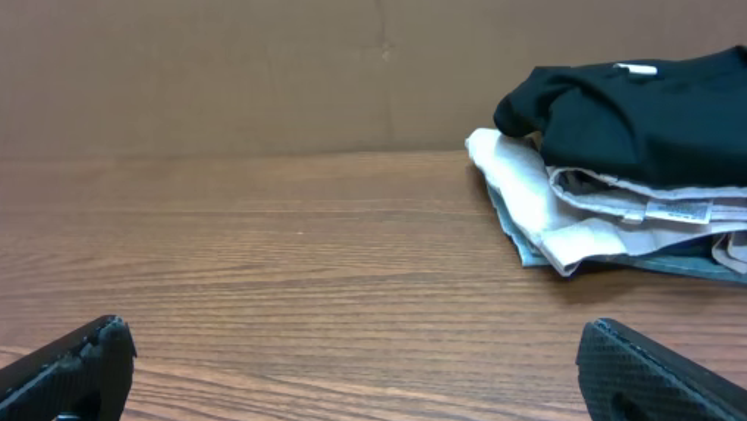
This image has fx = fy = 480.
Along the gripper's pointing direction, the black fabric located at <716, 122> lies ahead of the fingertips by 22.5 cm.
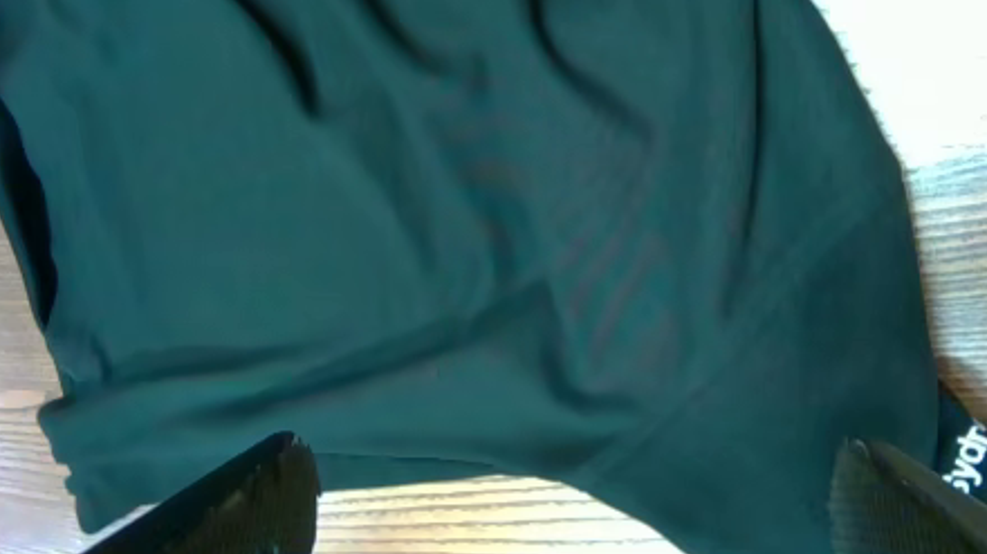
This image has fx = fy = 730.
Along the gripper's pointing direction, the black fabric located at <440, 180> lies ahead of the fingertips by 22.8 cm.
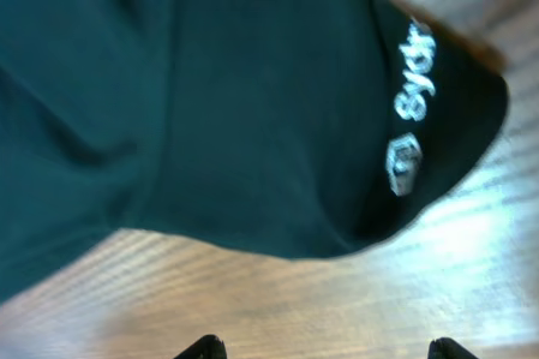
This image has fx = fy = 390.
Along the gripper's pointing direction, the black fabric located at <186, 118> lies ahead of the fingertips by 9.0 cm.
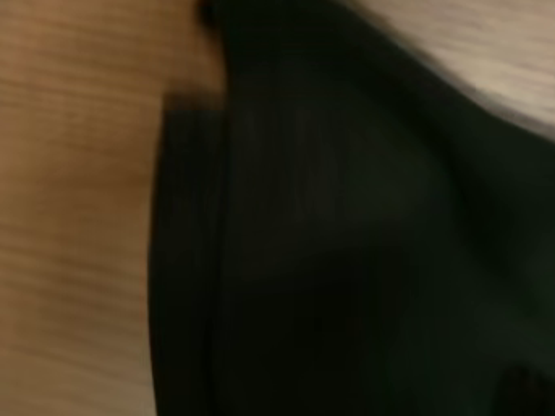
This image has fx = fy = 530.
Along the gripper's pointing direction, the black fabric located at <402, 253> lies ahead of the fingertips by 6.7 cm.
